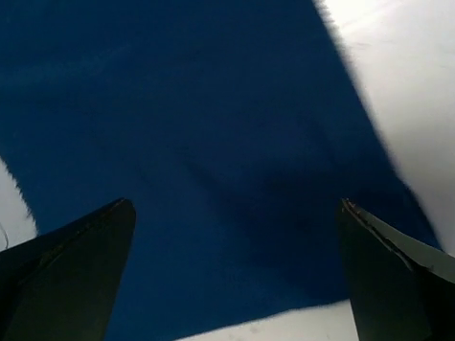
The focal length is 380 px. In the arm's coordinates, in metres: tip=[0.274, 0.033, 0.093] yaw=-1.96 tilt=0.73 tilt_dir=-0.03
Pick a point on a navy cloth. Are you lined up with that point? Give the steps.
Navy cloth: pixel (159, 69)
Where the gripper would land if lowered vertically: (279, 168)
Offset right in the picture ~ -0.076 m
Offset up in the picture ~ 0.056 m
Picture right, in the arm's axes = (cos(yaw), sin(yaw)) = (cos(-1.96), sin(-1.96)) = (-0.379, -0.925)
Picture up, in the arm's axes = (-sin(yaw), cos(yaw)) = (0.925, -0.379)
Move = offset right * picture right + offset up * picture up = -0.076 * (-0.379, -0.925) + 0.056 * (0.925, -0.379) = (0.081, 0.049) m
Target = tip + move = (0.274, 0.033) + (0.081, 0.049) = (0.355, 0.082) m
Length of the move = sqrt(0.081**2 + 0.049**2) = 0.095 m
Lined up (within 0.02 m)? 0.095 >= 0.02, so no
